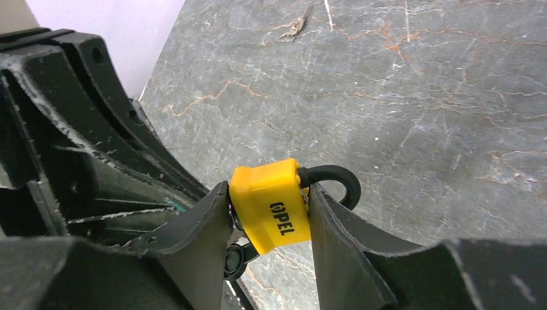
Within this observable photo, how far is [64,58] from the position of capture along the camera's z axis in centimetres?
10.9

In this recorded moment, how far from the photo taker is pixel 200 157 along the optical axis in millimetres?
427

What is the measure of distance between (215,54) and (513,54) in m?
0.38

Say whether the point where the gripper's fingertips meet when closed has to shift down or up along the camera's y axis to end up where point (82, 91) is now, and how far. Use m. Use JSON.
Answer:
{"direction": "up", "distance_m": 0.044}

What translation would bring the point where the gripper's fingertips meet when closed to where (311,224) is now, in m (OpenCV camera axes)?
(0.020, 0.015, -0.017)

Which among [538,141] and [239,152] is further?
[239,152]

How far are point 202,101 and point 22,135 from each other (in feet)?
1.17

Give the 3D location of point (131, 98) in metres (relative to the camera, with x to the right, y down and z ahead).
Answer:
(-0.337, -0.138, 0.666)

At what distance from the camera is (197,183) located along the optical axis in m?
0.16

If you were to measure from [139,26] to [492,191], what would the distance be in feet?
2.21

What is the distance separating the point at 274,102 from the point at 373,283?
30.6 centimetres

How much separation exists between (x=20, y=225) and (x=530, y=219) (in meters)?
0.29

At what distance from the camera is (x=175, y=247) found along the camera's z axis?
68 mm

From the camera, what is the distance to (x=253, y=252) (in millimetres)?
168

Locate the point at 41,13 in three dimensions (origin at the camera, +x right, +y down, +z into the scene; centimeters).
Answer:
(-41.9, -25.8, 50.2)

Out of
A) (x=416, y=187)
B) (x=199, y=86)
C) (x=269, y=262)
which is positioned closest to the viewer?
(x=416, y=187)

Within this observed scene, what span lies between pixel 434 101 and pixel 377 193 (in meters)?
0.09

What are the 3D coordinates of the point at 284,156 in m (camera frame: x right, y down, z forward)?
(0.014, 0.001, 0.319)

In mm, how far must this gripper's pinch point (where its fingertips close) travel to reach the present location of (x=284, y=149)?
174

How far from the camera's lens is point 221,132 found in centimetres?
40.5

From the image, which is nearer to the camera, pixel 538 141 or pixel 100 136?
pixel 100 136

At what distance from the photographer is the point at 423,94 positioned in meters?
0.23

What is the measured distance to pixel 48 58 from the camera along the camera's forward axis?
102 mm

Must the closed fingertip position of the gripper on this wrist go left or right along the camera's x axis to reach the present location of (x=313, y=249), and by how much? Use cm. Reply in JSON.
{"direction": "right", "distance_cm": 2.0}

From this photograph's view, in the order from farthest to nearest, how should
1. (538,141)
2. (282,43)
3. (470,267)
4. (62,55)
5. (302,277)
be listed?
1. (282,43)
2. (302,277)
3. (538,141)
4. (62,55)
5. (470,267)

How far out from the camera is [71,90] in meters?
0.11
